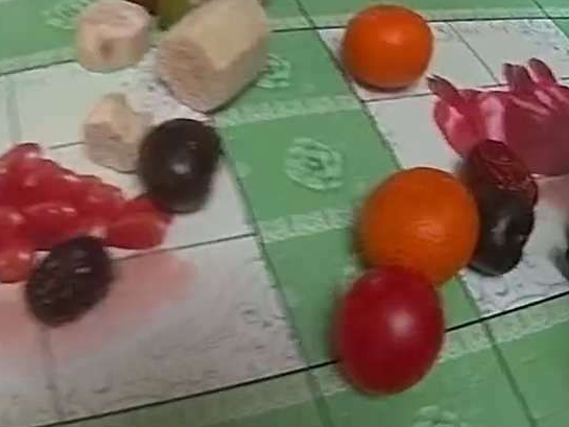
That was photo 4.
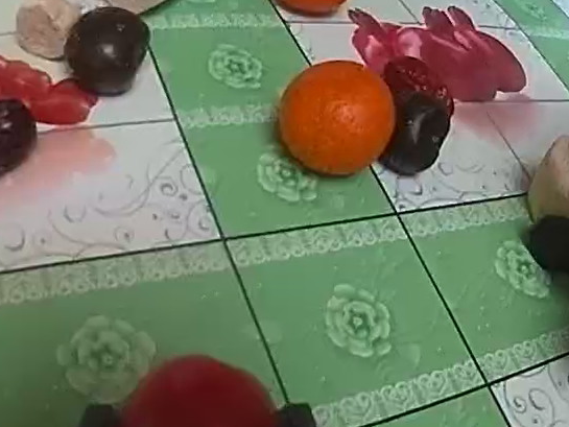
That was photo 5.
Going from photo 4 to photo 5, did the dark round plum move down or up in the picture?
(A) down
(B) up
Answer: (B)
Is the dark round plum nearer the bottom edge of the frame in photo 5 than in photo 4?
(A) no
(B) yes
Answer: (A)
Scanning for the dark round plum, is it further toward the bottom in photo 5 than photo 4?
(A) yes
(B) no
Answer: (B)
